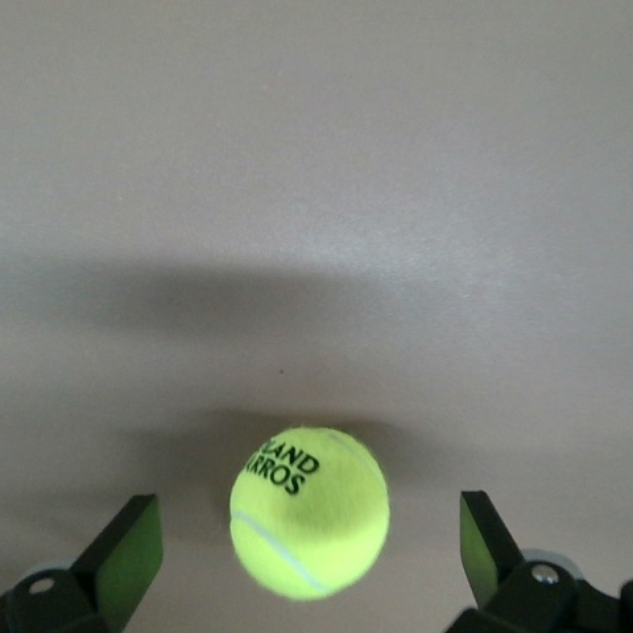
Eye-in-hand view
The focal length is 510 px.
The gap between the jaw tips and the yellow-green tennis ball @ column 310, row 493 is about 3 cm.
